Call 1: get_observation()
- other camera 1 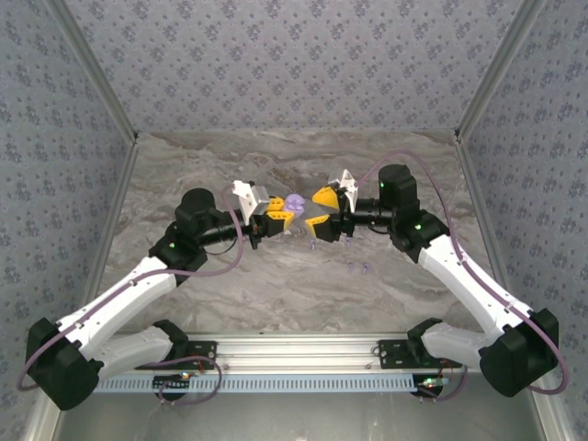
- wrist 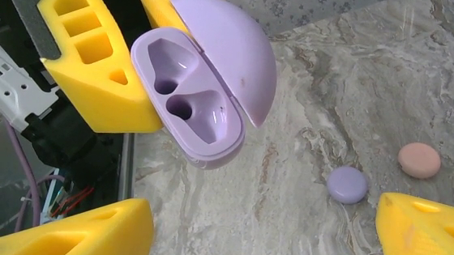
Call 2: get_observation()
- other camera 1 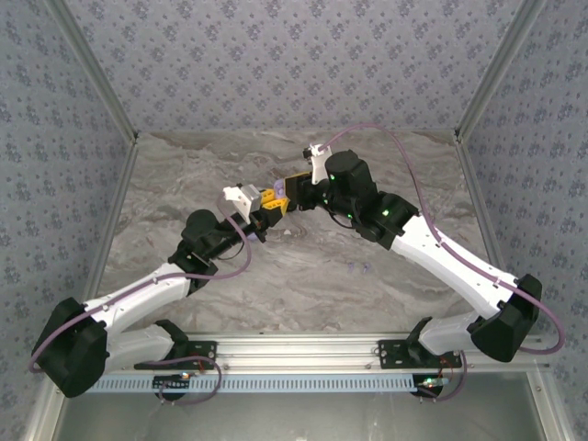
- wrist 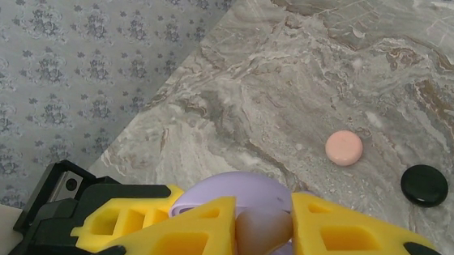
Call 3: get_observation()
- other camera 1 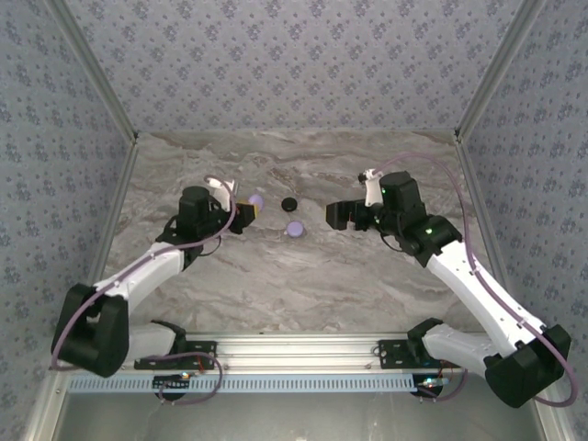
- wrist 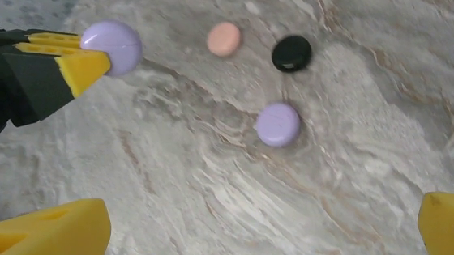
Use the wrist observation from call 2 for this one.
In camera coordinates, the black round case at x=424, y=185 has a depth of 358 millimeters.
